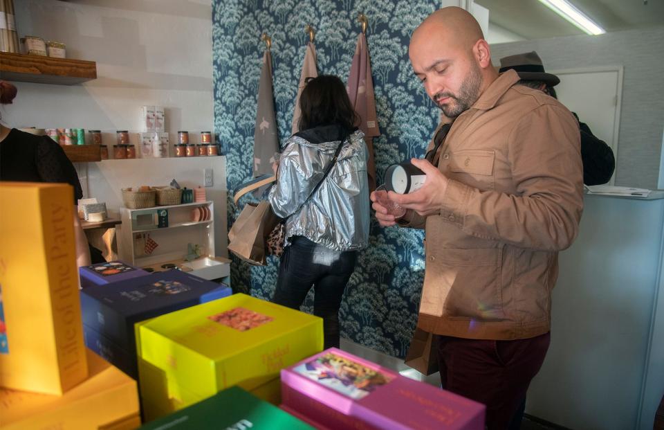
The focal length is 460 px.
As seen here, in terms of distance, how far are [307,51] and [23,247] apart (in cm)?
264

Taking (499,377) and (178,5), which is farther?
(178,5)

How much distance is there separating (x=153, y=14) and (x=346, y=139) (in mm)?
2079

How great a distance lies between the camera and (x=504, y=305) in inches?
46.1

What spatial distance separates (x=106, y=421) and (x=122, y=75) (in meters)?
3.04

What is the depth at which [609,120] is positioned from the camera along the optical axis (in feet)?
8.23

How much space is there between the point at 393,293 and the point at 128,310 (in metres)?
2.08

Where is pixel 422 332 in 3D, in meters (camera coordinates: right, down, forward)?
(0.29, 0.38, 1.48)

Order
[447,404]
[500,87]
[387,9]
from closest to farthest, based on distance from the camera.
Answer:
1. [447,404]
2. [500,87]
3. [387,9]

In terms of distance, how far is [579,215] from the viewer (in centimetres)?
107

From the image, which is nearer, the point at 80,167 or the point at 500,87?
the point at 500,87

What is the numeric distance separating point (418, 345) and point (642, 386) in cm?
123

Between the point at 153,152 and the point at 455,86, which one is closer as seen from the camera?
the point at 455,86

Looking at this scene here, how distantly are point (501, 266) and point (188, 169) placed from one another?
2.87m

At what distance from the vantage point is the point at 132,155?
3.16 m

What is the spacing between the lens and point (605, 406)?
6.74ft

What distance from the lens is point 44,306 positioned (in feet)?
1.98

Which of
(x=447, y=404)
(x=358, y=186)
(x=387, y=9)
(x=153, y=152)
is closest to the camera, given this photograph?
(x=447, y=404)

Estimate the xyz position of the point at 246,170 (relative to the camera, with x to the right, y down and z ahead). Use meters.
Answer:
(-0.67, -0.35, 3.58)

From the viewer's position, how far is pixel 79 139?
281cm

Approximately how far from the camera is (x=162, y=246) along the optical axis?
341 centimetres

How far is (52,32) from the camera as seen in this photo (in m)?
2.79

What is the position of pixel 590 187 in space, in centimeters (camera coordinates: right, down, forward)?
(119, -13, 211)
